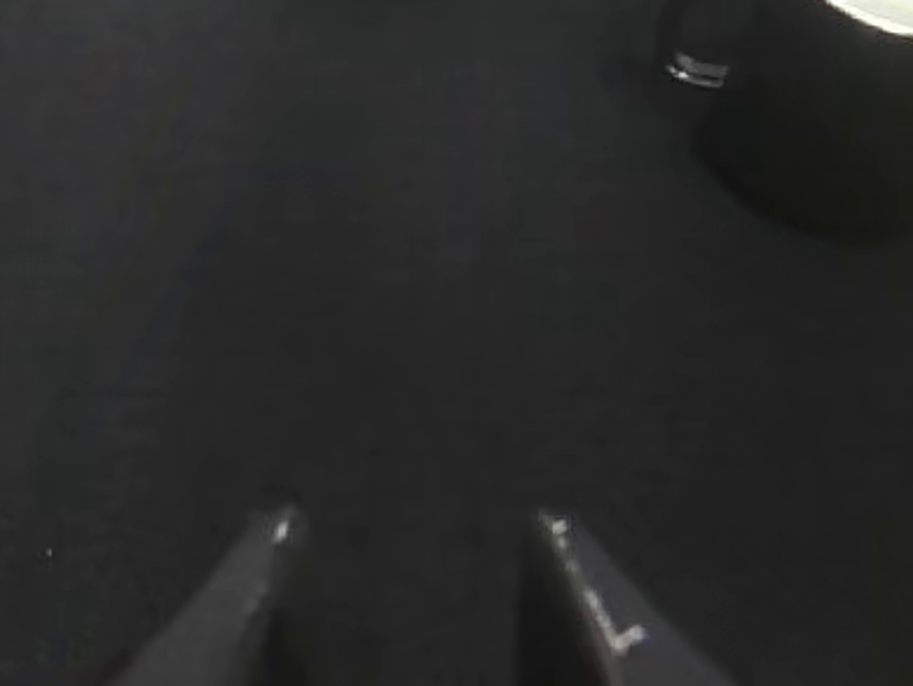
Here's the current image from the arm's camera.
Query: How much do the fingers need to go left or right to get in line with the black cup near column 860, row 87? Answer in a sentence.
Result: Seen from the wrist camera, the black cup near column 860, row 87 is offset from the fingertips by 147 mm right.
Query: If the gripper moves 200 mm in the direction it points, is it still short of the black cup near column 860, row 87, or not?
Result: Yep.
